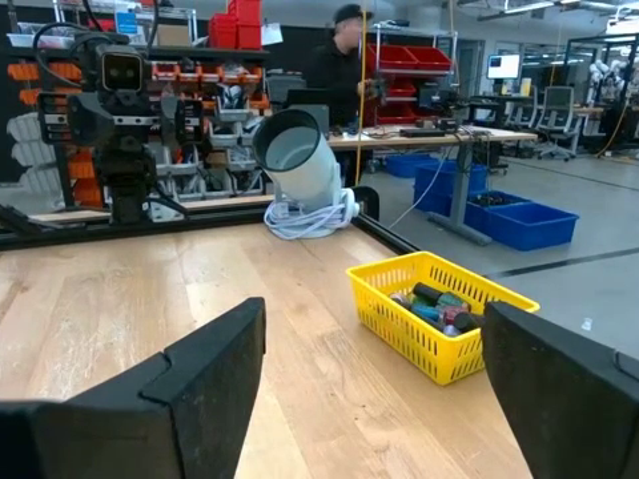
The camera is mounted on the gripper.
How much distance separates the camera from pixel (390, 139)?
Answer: 243.7 centimetres
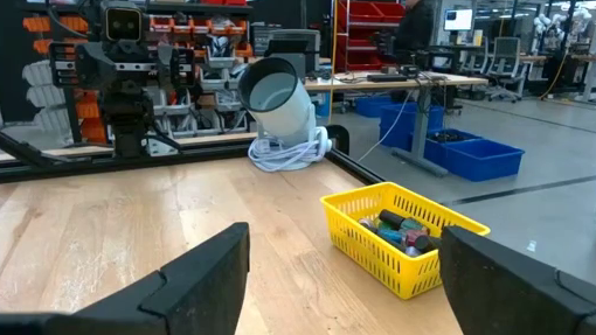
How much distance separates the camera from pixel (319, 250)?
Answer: 43.7 centimetres
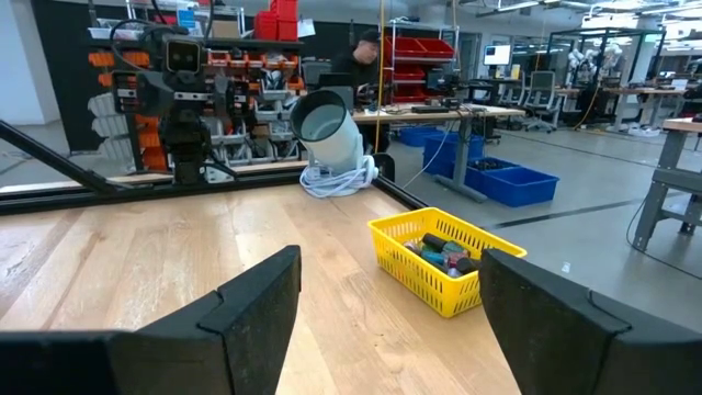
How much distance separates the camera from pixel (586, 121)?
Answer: 517.5 centimetres
